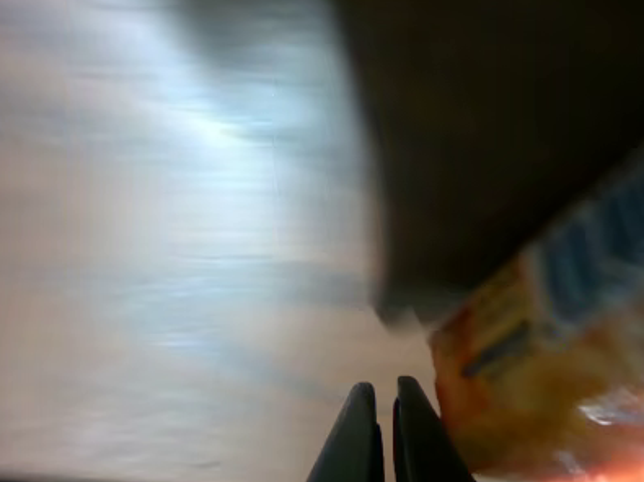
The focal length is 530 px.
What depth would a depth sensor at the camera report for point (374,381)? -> 0.124 meters.
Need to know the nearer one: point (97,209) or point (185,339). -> Point (97,209).
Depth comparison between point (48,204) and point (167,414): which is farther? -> Point (167,414).
